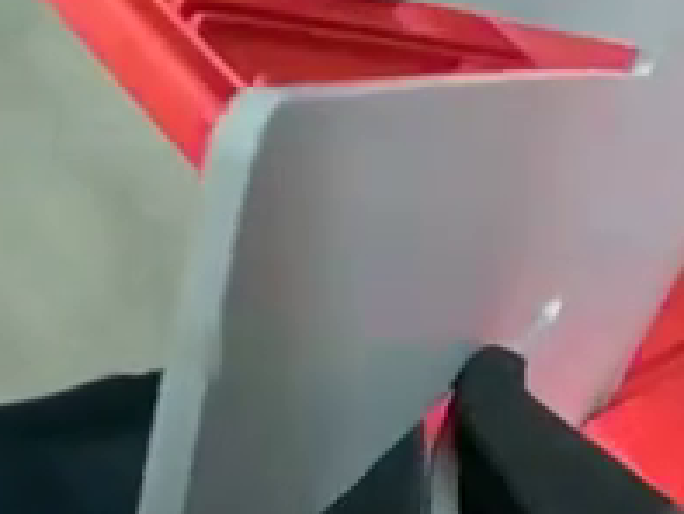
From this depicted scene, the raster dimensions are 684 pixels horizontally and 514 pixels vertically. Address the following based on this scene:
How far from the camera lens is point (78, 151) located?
5.067 feet

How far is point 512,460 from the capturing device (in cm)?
8.2

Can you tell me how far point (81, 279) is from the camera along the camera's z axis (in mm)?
1552

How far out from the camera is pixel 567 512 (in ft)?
0.243

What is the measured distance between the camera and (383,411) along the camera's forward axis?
0.300 feet

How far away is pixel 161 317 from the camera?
4.831 feet
